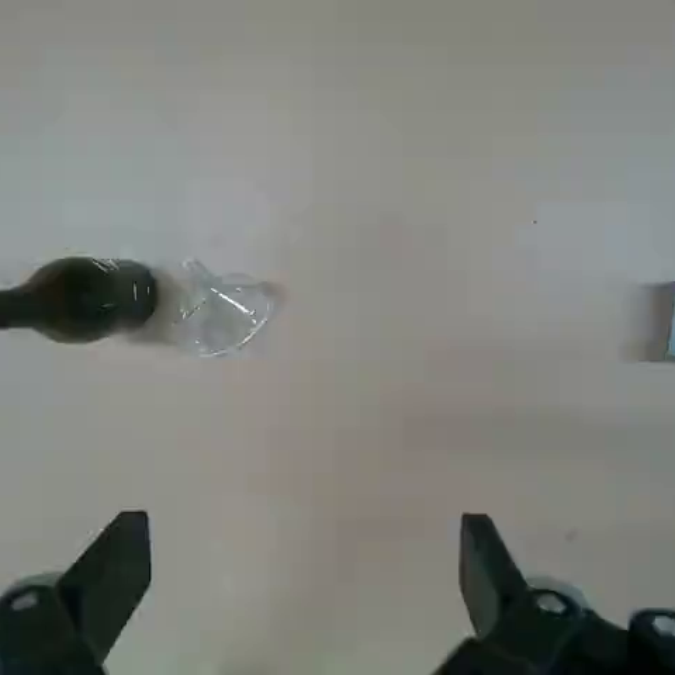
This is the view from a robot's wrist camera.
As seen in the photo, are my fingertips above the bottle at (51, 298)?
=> no
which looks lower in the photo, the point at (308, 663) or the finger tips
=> the point at (308, 663)
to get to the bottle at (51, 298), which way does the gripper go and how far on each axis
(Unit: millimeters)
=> 240 mm to the left, then 51 mm up, then 310 mm forward
